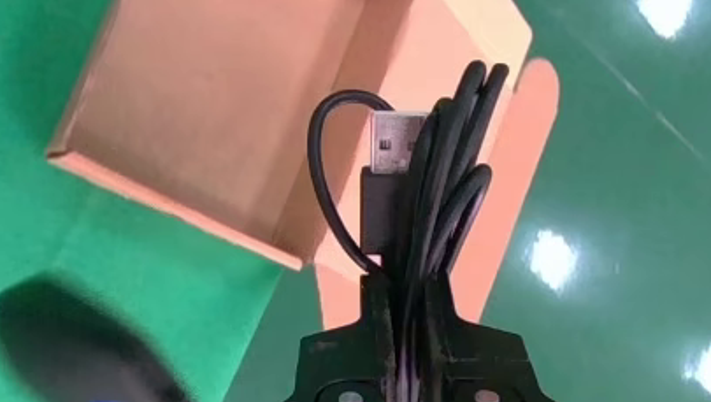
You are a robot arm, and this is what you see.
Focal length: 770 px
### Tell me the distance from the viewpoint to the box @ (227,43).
510 mm

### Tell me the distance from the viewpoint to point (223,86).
509 mm

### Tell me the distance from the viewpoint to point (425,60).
541 mm

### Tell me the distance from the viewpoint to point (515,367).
122 mm

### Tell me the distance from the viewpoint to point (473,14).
571 mm

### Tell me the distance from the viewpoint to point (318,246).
488 mm

